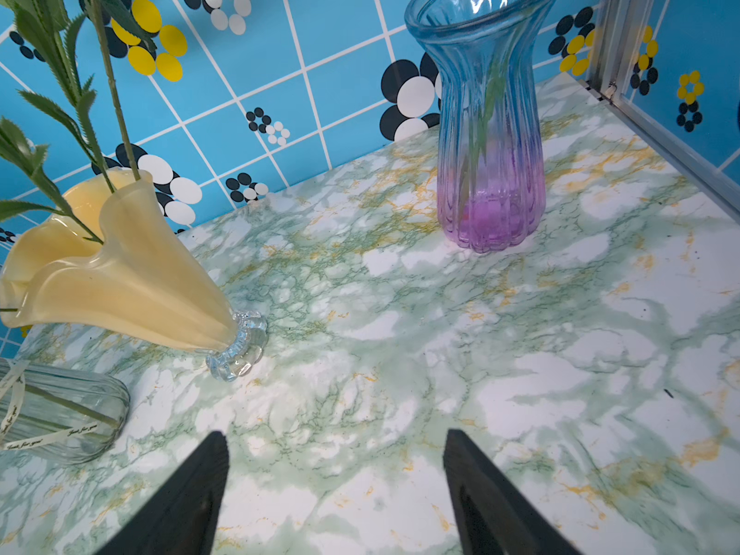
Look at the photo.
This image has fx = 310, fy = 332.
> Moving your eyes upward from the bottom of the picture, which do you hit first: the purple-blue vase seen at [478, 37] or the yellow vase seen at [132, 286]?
the yellow vase
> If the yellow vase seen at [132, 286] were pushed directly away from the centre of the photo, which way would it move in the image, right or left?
left
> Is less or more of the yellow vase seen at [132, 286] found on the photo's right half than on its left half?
less
